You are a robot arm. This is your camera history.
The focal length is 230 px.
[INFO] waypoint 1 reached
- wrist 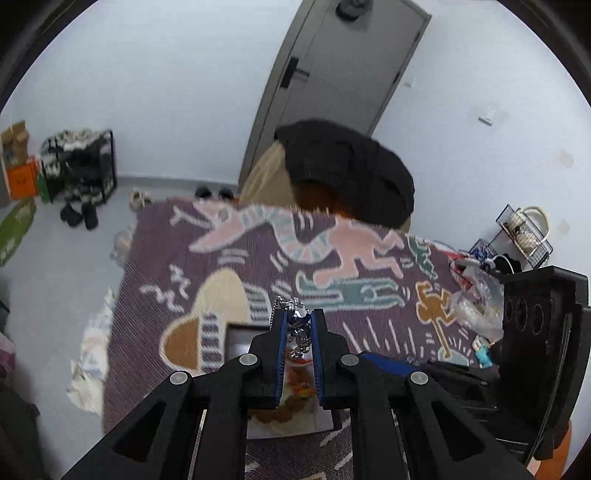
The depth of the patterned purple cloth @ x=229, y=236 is 36 centimeters.
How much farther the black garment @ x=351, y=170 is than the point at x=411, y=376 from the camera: 54 centimeters.
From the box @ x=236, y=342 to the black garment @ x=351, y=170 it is 56 centimeters.
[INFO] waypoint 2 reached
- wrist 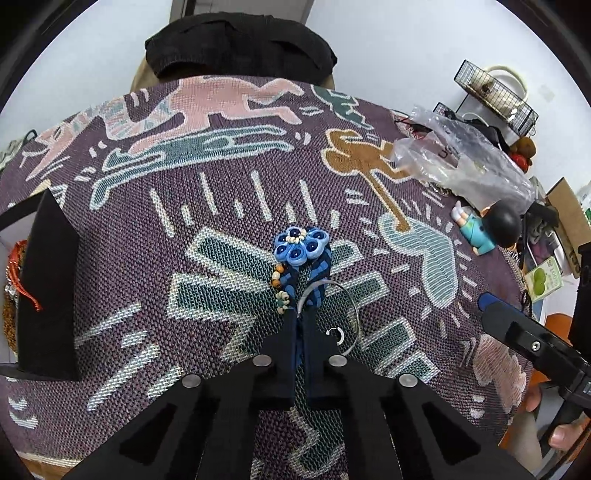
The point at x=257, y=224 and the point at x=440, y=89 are 91 centimeters apart.
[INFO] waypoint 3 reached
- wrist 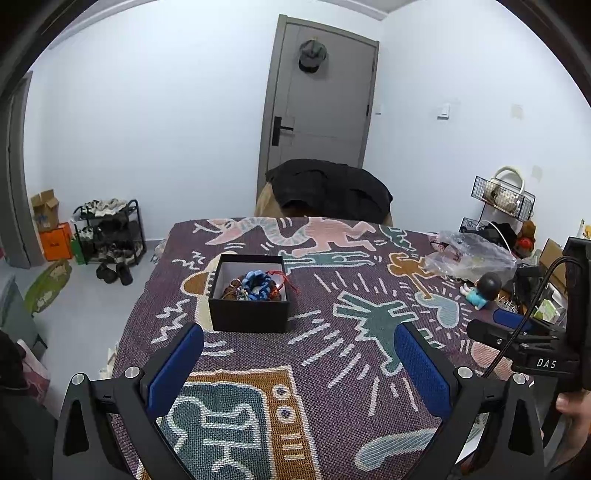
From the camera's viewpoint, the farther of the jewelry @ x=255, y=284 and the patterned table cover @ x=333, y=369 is the jewelry.
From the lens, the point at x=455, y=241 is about 53 centimeters away.
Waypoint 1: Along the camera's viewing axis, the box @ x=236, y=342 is 21 centimeters out.
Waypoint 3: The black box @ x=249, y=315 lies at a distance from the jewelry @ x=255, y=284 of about 7 centimeters.
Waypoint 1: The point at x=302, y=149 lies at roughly 54 centimeters from the camera.
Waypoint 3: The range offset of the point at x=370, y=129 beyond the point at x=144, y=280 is 22 centimeters.
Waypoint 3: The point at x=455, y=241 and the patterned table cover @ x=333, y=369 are 52 centimeters apart.
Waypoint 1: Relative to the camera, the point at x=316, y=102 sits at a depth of 129 centimeters.
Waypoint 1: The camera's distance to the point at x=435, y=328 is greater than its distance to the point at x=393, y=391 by 32 centimeters.
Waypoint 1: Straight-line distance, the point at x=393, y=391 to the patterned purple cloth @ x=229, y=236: 34 centimeters.
